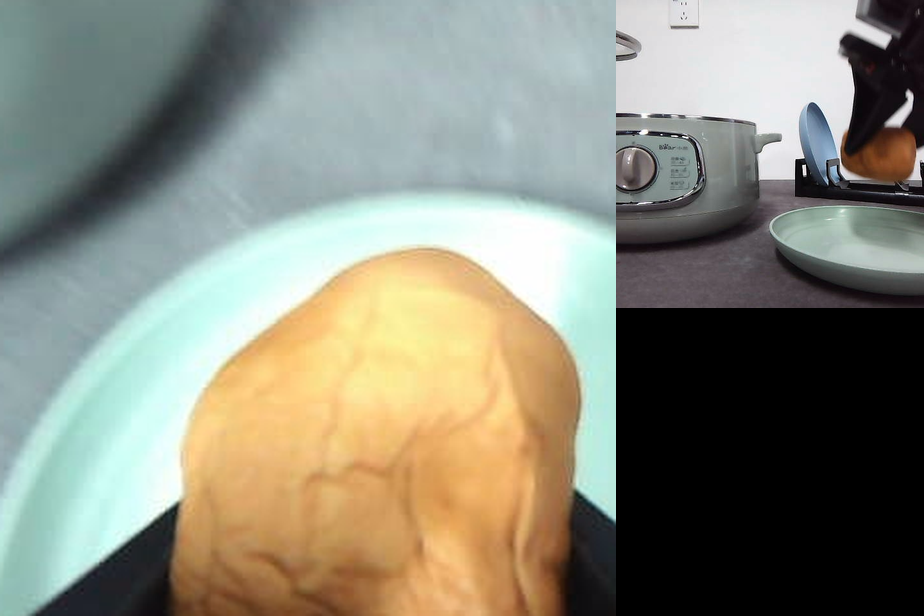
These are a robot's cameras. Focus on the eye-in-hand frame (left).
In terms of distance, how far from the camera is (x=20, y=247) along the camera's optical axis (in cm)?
27.3

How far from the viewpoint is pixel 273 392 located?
0.317 feet

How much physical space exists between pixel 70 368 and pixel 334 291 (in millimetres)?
168

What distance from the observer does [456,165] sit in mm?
245

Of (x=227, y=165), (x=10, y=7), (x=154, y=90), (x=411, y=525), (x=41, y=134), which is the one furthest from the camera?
(x=227, y=165)

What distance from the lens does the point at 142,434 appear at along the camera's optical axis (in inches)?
9.10

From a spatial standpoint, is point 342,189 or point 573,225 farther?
point 342,189

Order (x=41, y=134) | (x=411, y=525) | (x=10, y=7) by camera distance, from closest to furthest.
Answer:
(x=411, y=525)
(x=10, y=7)
(x=41, y=134)

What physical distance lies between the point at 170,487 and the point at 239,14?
14.5cm

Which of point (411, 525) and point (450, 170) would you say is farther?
point (450, 170)

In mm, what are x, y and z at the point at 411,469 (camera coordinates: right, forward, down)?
(11, 90, 16)

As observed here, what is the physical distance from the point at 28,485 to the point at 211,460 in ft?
0.446

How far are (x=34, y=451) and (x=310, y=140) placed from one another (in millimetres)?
113

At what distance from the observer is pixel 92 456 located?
0.744 ft

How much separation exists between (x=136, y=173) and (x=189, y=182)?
18mm

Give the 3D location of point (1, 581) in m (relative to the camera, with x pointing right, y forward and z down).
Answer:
(-0.070, 0.213, 0.063)

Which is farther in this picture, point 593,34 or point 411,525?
point 593,34

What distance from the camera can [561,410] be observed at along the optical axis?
99 mm

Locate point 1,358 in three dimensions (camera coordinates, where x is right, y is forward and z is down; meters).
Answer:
(-0.087, 0.263, 0.014)

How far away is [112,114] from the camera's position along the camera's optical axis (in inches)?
9.26

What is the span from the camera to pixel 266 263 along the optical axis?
0.738ft

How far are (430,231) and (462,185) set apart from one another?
31 mm

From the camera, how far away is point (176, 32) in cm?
23.9
